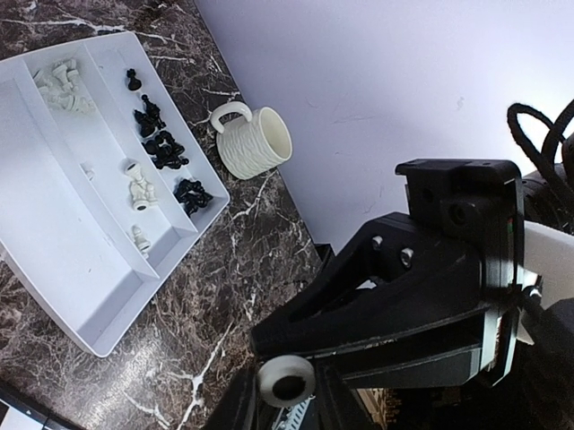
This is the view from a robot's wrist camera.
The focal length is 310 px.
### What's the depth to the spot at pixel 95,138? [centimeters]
28.3 cm

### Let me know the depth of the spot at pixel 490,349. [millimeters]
93 mm

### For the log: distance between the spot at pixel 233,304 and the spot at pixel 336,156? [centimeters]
39.2 cm

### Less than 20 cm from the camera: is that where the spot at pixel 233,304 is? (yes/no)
No

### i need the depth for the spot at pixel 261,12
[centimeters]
55.3 cm

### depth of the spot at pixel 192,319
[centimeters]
34.3 cm

